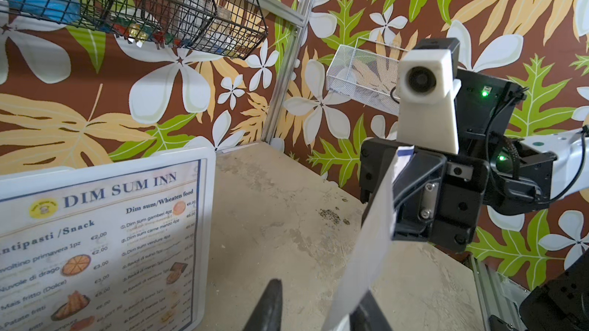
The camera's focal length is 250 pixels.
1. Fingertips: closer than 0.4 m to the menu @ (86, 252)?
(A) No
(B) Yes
(B) Yes
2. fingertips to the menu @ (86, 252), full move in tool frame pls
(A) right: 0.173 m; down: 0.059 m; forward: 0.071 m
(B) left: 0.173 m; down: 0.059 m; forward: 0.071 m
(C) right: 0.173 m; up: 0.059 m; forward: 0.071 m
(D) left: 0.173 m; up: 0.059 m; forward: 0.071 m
(B) left: 0.173 m; down: 0.059 m; forward: 0.071 m
